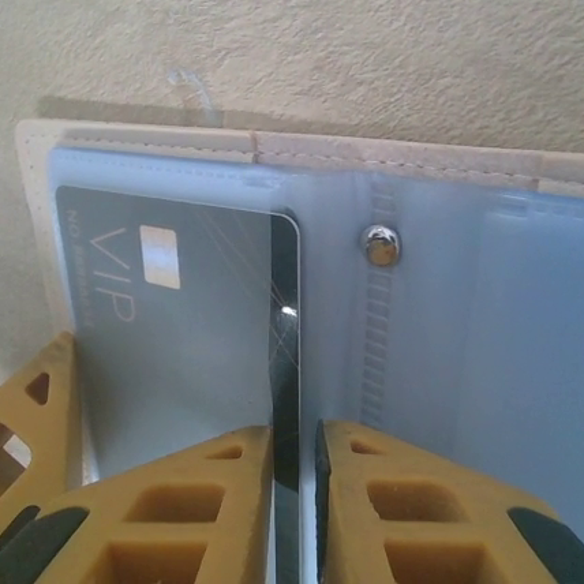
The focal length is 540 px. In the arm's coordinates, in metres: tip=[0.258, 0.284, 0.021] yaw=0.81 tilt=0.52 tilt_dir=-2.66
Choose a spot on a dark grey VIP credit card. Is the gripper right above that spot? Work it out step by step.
Dark grey VIP credit card: pixel (175, 340)
Spot straight below the gripper: (305, 438)
Offset right in the picture ~ -0.029 m
Offset up in the picture ~ 0.013 m
Picture right, in the arm's axes = (cos(yaw), sin(yaw)) = (cos(0.81), sin(0.81)) = (0.689, 0.724)
Picture up, in the arm's axes = (-sin(yaw), cos(yaw)) = (-0.724, 0.689)
Move = offset right * picture right + offset up * picture up = -0.029 * (0.689, 0.724) + 0.013 * (-0.724, 0.689) = (-0.029, -0.012) m
Goal = tip + move = (0.258, 0.284) + (-0.029, -0.012) = (0.229, 0.272) m
Length of the move = sqrt((-0.029)**2 + (-0.012)**2) = 0.031 m
Lined up (within 0.02 m)? 0.031 >= 0.02, so no
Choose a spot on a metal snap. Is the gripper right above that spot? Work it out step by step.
Metal snap: pixel (381, 244)
Spot straight below the gripper: (305, 438)
Offset right in the picture ~ 0.012 m
Offset up in the picture ~ 0.037 m
Picture right, in the arm's axes = (cos(yaw), sin(yaw)) = (cos(0.81), sin(0.81)) = (0.689, 0.724)
Picture up, in the arm's axes = (-sin(yaw), cos(yaw)) = (-0.724, 0.689)
Move = offset right * picture right + offset up * picture up = 0.012 * (0.689, 0.724) + 0.037 * (-0.724, 0.689) = (-0.019, 0.034) m
Goal = tip + move = (0.258, 0.284) + (-0.019, 0.034) = (0.239, 0.318) m
Length of the move = sqrt((-0.019)**2 + 0.034**2) = 0.039 m
Lined up (within 0.02 m)? 0.039 >= 0.02, so no
